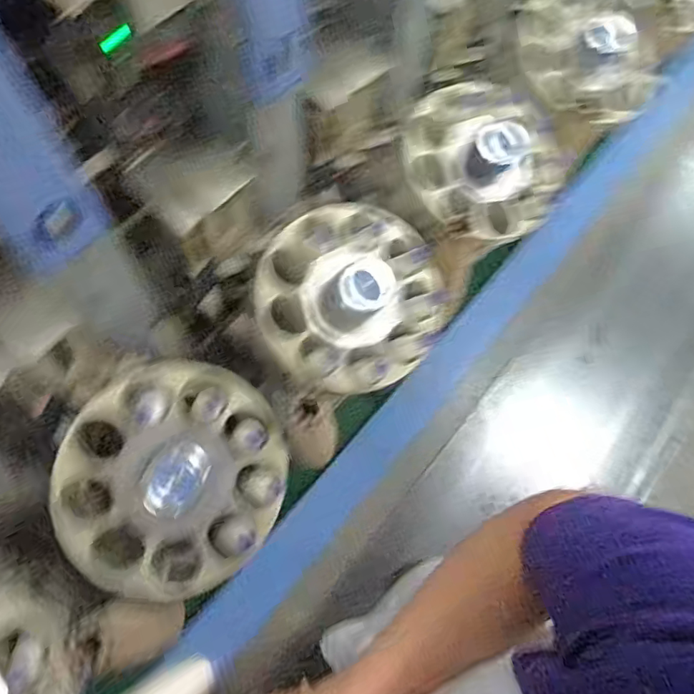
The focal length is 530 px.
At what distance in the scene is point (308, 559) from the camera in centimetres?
133.9

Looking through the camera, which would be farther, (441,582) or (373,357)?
(373,357)

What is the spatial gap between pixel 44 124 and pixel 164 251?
1.138 ft

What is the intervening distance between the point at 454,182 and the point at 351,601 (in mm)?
1083

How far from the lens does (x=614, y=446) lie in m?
1.616

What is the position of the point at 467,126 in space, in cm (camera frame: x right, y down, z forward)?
(18.0, -32.9, 78.5)

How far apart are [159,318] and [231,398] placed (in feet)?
0.775

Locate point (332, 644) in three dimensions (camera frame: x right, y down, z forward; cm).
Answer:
(-1.8, 37.0, 65.4)

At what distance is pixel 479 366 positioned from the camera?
1513 mm

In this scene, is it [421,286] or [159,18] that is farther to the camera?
[421,286]

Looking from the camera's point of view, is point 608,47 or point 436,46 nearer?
point 608,47

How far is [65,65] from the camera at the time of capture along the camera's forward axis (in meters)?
0.593

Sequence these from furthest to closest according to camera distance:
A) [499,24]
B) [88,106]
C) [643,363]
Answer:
[643,363] > [499,24] > [88,106]

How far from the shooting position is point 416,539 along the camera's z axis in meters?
1.472

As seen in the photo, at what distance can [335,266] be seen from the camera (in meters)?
0.689

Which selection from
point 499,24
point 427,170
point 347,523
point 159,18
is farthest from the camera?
point 347,523

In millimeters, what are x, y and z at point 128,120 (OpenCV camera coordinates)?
(-282, -292, 679)

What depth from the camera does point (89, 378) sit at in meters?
0.808

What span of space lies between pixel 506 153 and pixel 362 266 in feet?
0.960

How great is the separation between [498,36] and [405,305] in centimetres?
73.5

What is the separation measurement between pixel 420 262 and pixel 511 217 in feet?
0.628

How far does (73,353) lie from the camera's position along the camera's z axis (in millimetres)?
757

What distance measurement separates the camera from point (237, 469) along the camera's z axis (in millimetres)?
640
